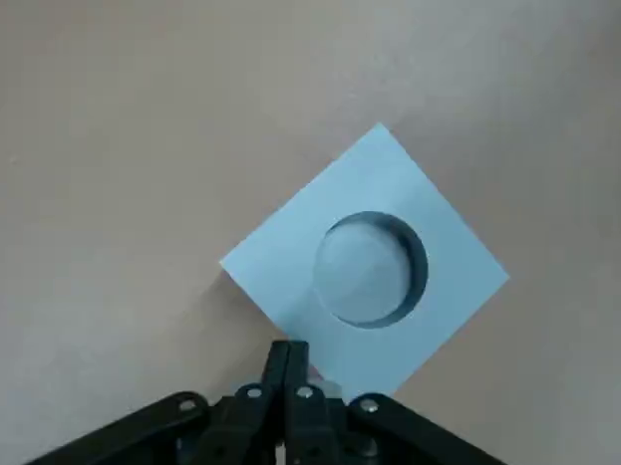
| more distant of the point at (425, 191) / the point at (240, 179) | The point at (240, 179) |
| more distant of the point at (462, 10) / the point at (16, 96) | The point at (462, 10) |
| the point at (240, 179) to the point at (239, 376) straight line | 0.121 metres |
| camera depth of the point at (239, 376) | 0.236 metres |
